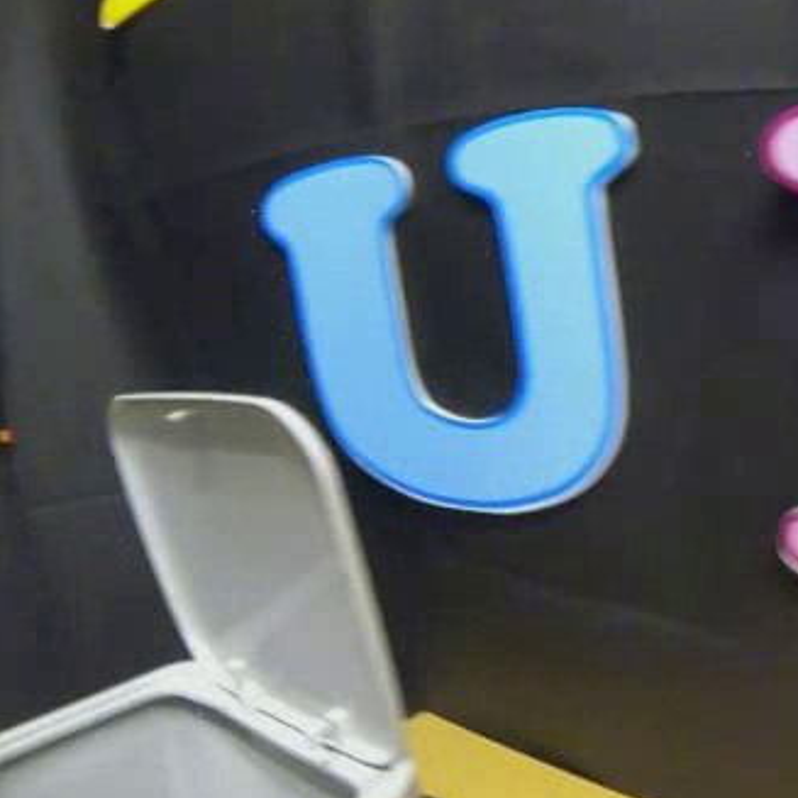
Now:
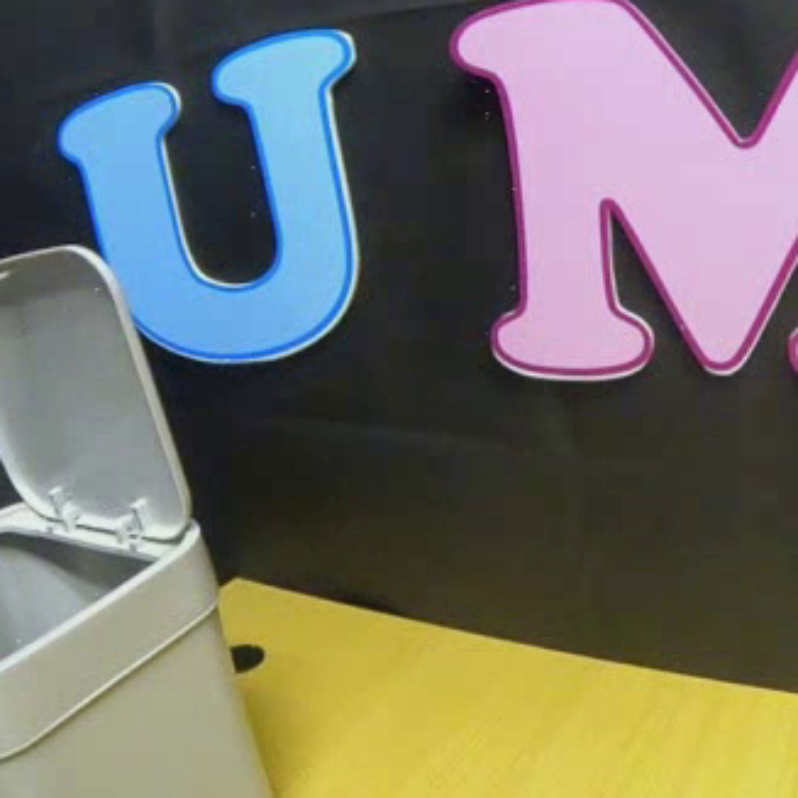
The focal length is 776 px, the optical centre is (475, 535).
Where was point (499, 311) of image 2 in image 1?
[797, 501]
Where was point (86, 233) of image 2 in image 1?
[293, 336]
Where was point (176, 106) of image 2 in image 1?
[405, 188]
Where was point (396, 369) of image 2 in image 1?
[656, 545]
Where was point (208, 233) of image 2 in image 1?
[439, 350]
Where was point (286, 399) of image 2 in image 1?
[520, 557]
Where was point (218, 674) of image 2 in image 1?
out of view
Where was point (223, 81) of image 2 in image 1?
[464, 163]
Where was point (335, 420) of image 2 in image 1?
[578, 589]
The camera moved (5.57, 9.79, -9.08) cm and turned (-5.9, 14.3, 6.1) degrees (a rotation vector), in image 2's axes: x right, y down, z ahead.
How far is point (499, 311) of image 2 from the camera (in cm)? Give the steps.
Match in image 1: (797, 501)
Lens distortion: too large to triangulate
Estimated depth: about 53.3 cm
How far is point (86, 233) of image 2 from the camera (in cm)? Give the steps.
Match in image 1: (293, 336)
Lens distortion: too large to triangulate
Estimated depth: about 62.1 cm
